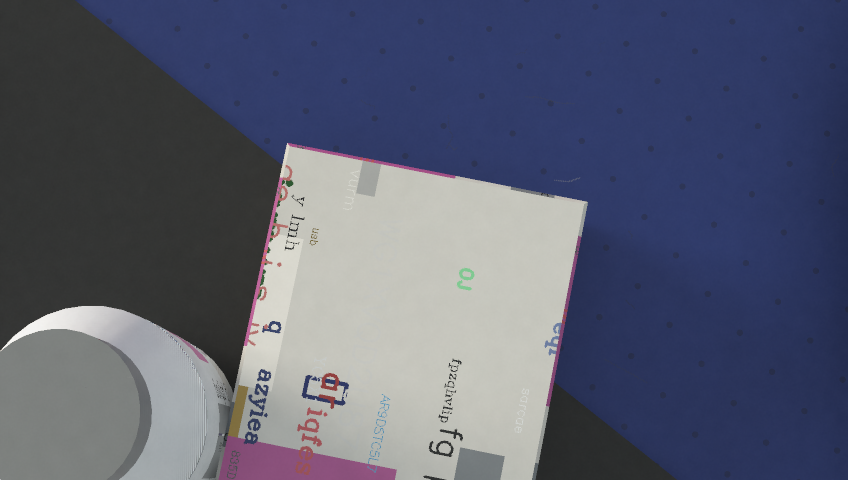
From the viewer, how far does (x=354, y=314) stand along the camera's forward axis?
37.1cm

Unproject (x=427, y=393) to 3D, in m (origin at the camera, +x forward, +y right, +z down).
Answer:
(0.369, 0.001, 0.033)

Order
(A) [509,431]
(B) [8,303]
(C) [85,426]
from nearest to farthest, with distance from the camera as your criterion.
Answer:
(C) [85,426] → (A) [509,431] → (B) [8,303]

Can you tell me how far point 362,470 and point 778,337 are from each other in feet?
0.347

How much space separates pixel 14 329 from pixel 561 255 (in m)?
0.131

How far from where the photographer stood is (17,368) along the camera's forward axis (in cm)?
30.2

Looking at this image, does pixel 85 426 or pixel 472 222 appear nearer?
pixel 85 426

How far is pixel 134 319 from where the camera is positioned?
13.01 inches

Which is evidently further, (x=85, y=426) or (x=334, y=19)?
(x=334, y=19)

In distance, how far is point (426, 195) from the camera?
375 mm

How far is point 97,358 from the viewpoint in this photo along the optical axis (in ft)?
0.990

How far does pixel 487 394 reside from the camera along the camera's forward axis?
0.369m

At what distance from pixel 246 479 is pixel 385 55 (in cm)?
10.9

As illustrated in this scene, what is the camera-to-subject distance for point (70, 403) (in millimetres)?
301

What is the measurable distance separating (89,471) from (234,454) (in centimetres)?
7.0

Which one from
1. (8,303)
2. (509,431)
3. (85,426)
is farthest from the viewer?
(8,303)

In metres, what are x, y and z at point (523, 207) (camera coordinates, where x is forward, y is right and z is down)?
(0.374, 0.022, -0.007)

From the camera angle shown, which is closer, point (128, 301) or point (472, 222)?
point (472, 222)

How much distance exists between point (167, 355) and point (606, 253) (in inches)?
4.76

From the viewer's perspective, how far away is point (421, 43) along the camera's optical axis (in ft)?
1.342

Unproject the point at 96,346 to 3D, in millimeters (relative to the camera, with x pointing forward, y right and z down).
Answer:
(302, -58, 19)

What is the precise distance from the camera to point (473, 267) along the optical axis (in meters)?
0.372

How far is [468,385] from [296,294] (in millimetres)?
43
